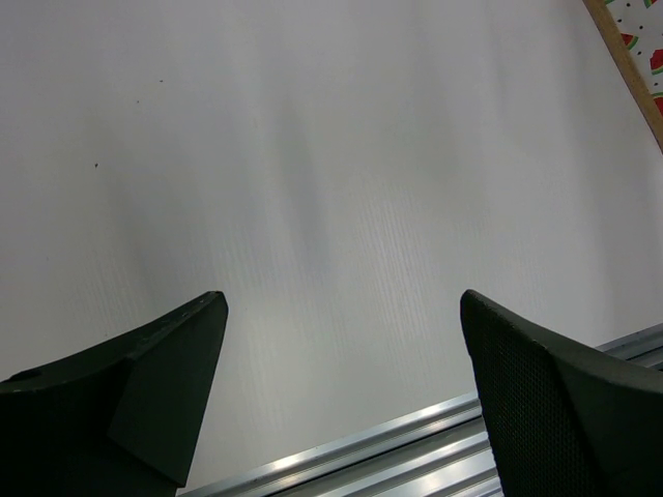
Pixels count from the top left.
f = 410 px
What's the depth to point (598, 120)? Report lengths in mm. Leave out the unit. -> 407
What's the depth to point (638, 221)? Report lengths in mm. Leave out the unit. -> 424
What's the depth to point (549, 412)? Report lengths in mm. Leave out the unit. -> 82
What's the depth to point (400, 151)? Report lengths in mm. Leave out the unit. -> 353
